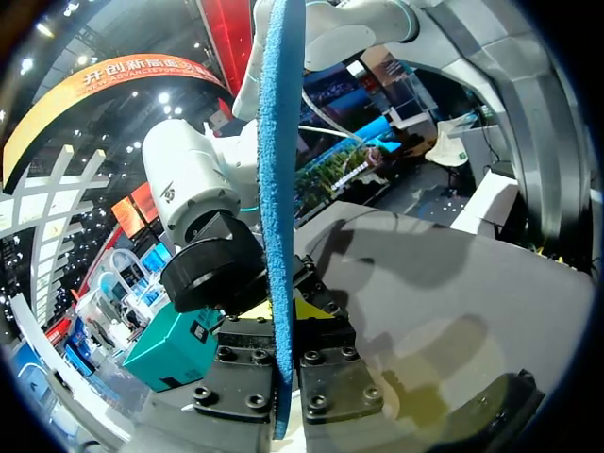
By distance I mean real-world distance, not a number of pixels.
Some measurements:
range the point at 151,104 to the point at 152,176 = 541.4 cm.
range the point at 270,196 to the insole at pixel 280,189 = 0.3 cm.
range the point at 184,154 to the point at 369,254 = 40.3 cm.
